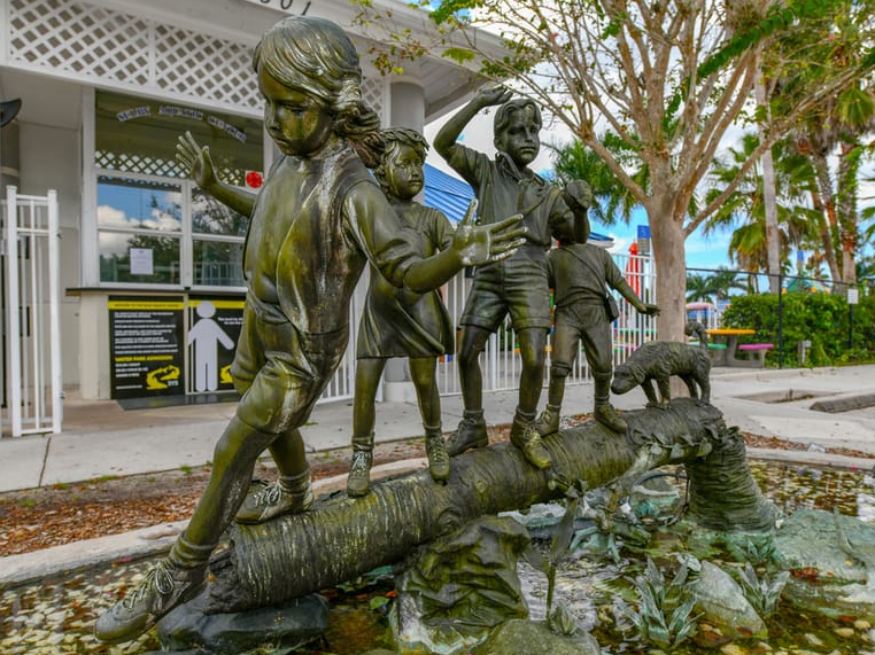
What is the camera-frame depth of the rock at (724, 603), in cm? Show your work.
Opposite edges: (703, 560), (761, 637)
Actual size parallel to the image plane ≈ 33.0 cm
Apparent size = √((761 - 703)² + (637 - 560)²) = 96 px
Focal length ≈ 610 px
Distance from the camera = focal length · actual size / apparent size = 610 · 33.0 / 96 = 209.7 cm
